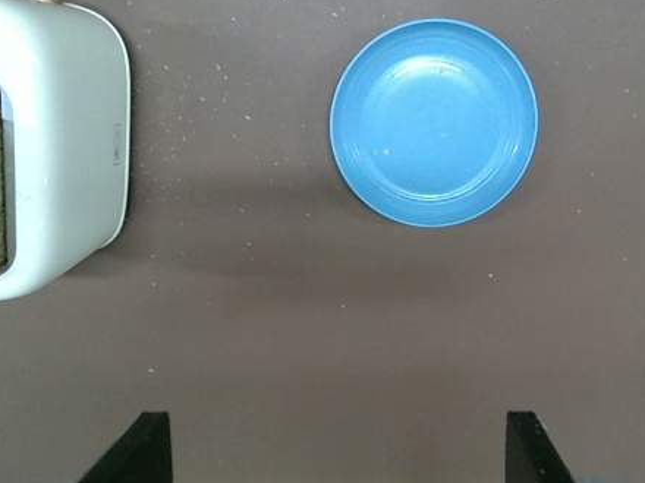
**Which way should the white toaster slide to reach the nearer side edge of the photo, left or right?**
left

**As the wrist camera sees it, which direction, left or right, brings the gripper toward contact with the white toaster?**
left

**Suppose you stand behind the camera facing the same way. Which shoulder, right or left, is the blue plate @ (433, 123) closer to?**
right

